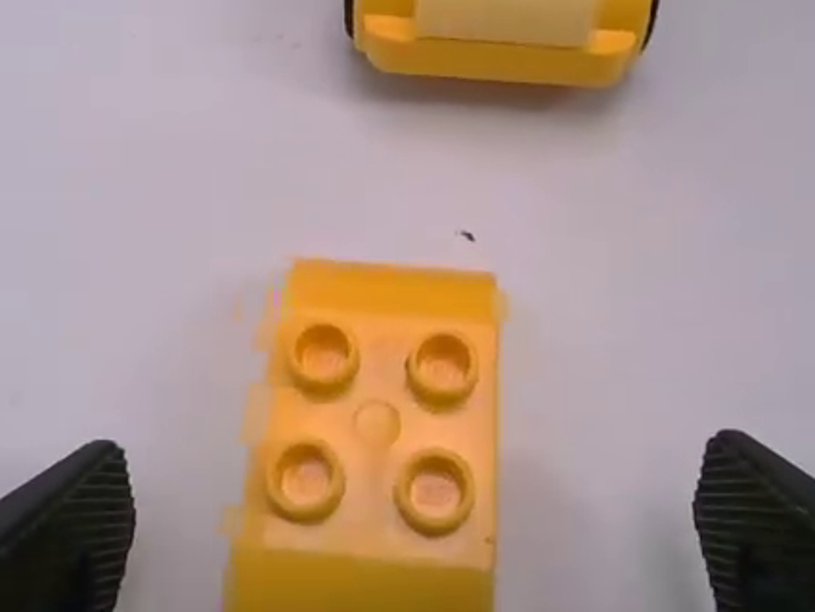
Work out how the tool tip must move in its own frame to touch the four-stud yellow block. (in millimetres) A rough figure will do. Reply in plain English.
5 millimeters to the left, 6 millimeters up and 2 millimeters back in the gripper frame.

